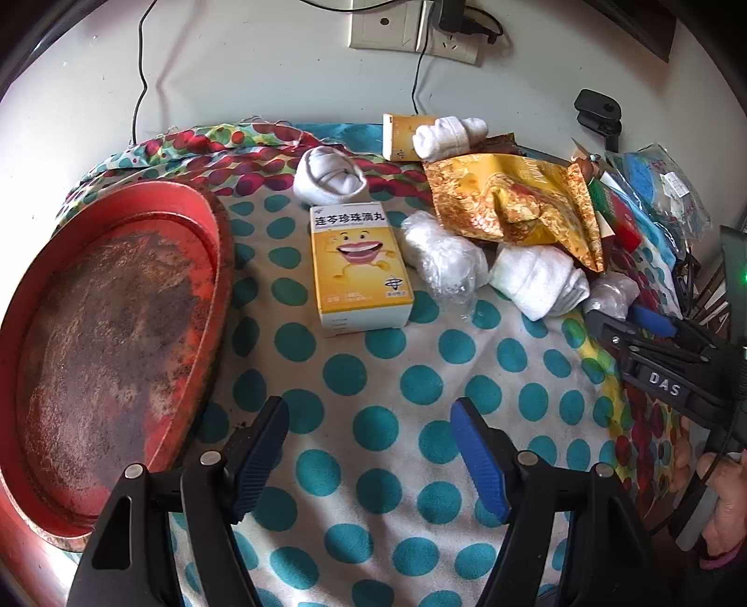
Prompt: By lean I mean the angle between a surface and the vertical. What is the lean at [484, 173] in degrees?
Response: 44°.

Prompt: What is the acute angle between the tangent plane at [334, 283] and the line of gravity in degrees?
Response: 89°.

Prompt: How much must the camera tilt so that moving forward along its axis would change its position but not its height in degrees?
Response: 56°.

